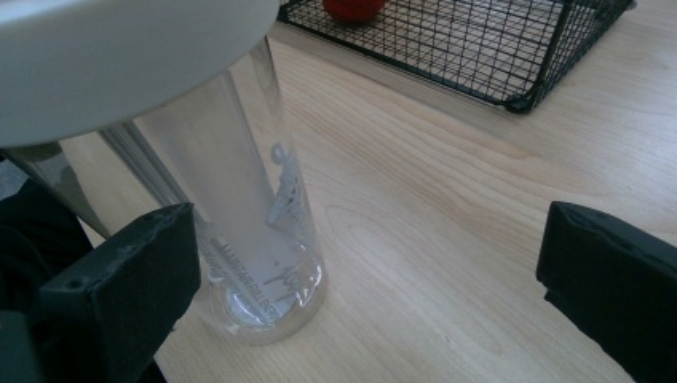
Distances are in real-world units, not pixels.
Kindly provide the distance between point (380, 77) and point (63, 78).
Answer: 29 cm
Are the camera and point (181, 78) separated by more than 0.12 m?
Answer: no
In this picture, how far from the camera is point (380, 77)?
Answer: 32 cm
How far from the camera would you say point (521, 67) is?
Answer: 30 cm
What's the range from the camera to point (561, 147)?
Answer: 24 cm
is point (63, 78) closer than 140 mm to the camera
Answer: yes
